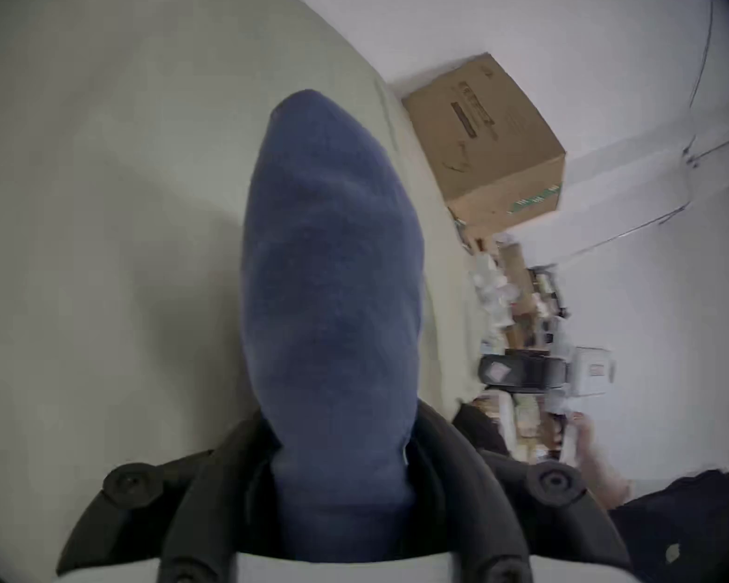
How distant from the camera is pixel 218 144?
182 millimetres

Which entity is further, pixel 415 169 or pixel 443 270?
pixel 415 169

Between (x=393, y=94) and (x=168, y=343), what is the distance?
49.43 inches

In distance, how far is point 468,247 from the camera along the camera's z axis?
0.993m

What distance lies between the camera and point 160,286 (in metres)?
0.129

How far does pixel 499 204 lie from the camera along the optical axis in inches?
38.30

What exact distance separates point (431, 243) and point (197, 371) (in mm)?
529

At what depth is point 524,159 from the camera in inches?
29.42

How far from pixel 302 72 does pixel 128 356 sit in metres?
0.474

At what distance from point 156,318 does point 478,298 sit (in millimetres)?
904

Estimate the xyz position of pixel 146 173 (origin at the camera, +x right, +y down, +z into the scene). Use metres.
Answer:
(-0.148, -0.079, 0.127)

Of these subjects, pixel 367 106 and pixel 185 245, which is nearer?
pixel 185 245

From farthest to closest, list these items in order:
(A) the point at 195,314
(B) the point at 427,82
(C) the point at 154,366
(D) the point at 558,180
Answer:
(B) the point at 427,82
(D) the point at 558,180
(A) the point at 195,314
(C) the point at 154,366

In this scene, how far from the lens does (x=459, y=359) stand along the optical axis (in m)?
0.528

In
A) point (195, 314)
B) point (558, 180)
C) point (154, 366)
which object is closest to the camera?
point (154, 366)

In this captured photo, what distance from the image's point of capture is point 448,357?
0.477 meters

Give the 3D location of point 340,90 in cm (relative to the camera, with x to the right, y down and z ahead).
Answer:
(-4.3, -41.8, 44.5)

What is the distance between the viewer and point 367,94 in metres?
0.595

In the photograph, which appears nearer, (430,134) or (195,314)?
(195,314)

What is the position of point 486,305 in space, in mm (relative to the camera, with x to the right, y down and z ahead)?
(432, 55, 885)

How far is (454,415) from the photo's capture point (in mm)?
443

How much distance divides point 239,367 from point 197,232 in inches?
3.88

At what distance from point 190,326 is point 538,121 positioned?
1132 mm
